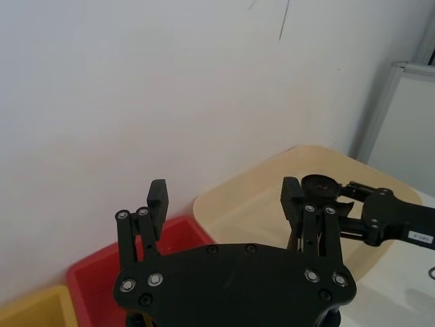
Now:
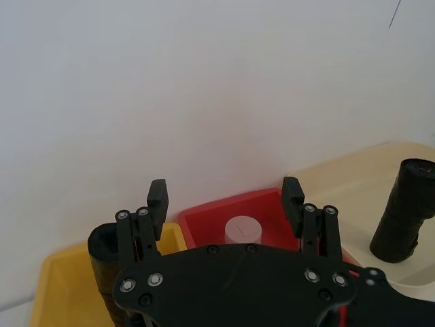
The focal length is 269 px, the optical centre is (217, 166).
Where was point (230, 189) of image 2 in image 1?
hidden
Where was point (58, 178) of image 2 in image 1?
out of view
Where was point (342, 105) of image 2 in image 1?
[244, 119]
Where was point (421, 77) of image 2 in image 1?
[315, 84]
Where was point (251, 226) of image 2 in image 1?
hidden
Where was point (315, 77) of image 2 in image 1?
[211, 94]
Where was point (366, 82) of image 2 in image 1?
[265, 94]
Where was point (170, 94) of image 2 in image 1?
[25, 133]
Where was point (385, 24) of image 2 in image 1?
[275, 37]
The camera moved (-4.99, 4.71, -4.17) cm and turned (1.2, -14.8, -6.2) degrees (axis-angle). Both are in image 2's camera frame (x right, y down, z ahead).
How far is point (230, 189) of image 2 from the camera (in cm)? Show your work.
Match in image 1: hidden, so can't triangulate
Depth by eye ~ 44.6 cm
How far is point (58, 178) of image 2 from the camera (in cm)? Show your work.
Match in image 1: out of view, so can't triangulate
Depth by eye ~ 32.7 cm
